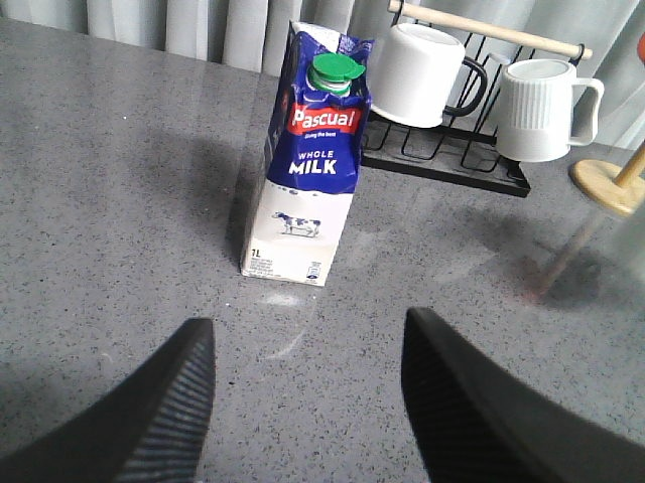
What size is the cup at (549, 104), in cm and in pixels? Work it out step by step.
Physical size ≈ 11.3 cm
Edges: (546, 160), (553, 59)
Size in pixels = √((553 - 546)² + (160 - 59)²) = 101 px
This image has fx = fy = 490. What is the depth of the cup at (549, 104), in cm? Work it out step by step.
Distance from the camera = focal length × physical size / size in pixels = 490 × 11.3 / 101 = 54.8 cm
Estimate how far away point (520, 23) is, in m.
0.738
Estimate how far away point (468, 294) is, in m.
0.482
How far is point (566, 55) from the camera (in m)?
0.596
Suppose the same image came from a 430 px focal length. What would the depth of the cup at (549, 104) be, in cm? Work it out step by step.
Distance from the camera = focal length × physical size / size in pixels = 430 × 11.3 / 101 = 48.1 cm
